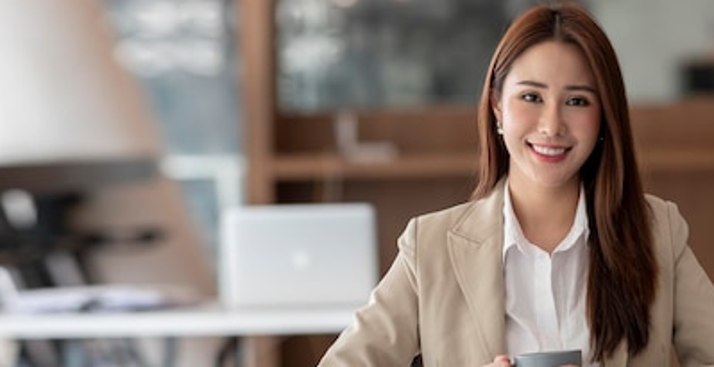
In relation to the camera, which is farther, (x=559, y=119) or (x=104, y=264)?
(x=104, y=264)

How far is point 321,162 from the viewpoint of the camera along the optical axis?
725 cm

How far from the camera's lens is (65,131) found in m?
7.37

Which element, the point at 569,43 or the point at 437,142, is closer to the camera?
the point at 569,43

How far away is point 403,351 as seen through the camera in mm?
2642

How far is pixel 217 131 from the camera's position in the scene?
29.8ft

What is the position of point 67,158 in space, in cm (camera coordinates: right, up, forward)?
(-115, 10, 709)

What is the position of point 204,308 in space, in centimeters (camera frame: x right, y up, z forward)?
(-45, -37, 521)

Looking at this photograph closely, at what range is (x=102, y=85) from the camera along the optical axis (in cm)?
755

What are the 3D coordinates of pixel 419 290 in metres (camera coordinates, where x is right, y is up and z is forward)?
(0.09, -0.16, 2.63)

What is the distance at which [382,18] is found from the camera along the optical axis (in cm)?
792

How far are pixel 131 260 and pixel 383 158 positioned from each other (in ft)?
3.79

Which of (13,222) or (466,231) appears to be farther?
(13,222)

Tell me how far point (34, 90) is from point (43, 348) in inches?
46.3

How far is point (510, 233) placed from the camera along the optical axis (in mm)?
2624

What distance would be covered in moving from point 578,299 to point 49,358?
4.33 metres

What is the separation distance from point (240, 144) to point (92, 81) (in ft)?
5.37

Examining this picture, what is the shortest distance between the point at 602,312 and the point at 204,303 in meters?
3.01

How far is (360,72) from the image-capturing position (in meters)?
7.82

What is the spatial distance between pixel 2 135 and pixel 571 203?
4.90 metres

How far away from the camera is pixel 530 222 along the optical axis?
265 centimetres
